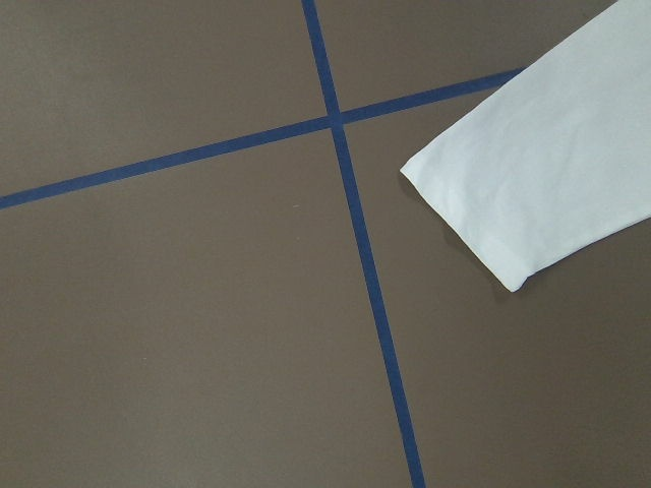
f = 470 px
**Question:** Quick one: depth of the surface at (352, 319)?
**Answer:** 0.374 meters

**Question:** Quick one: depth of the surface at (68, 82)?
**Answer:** 0.392 meters

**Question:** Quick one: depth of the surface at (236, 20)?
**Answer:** 0.382 meters

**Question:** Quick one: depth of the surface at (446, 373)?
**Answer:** 0.369 meters

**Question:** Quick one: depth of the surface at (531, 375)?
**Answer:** 0.364 meters

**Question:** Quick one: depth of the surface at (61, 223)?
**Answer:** 0.392 meters

